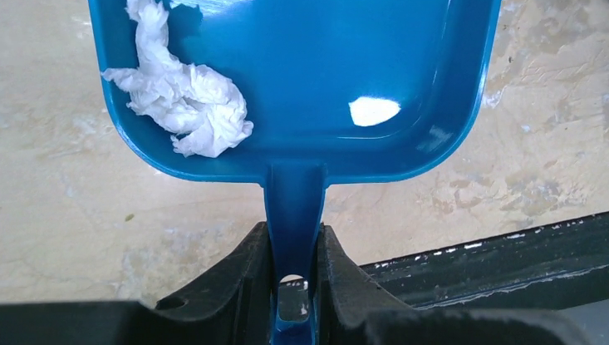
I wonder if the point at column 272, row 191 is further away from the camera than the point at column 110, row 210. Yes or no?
No.

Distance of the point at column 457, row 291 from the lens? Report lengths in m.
0.366

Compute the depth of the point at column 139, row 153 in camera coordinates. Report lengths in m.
0.113

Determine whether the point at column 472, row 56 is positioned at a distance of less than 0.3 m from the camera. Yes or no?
Yes.

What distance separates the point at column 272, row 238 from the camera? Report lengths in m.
0.120

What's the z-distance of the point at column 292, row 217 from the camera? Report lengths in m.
0.118

